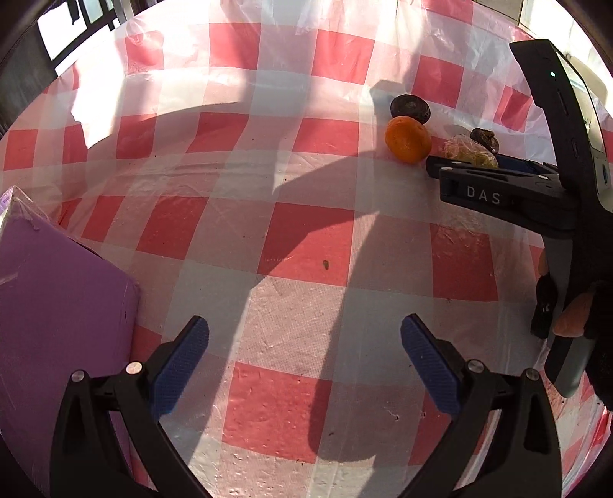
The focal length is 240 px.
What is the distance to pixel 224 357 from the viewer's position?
125mm

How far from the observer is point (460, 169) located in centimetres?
11.3

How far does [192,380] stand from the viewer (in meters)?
0.12

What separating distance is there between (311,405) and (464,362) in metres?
0.08

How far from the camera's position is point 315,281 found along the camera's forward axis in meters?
0.14

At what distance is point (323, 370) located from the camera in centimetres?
12.0

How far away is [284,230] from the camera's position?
15.8 cm

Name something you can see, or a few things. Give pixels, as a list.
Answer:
- purple box [58,326]

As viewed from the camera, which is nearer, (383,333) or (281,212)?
(383,333)

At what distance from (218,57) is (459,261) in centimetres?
28.9

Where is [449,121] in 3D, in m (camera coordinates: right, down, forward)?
(0.163, -0.148, 0.201)

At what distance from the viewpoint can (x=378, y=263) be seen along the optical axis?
0.14 metres

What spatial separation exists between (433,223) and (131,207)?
0.27 metres

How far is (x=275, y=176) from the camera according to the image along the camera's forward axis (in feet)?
0.59

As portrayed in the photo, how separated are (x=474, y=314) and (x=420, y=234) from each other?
68 millimetres

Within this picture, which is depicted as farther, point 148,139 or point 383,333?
point 148,139

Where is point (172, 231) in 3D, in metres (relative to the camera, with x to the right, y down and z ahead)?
(-0.105, -0.016, 0.165)

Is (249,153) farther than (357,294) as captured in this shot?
Yes
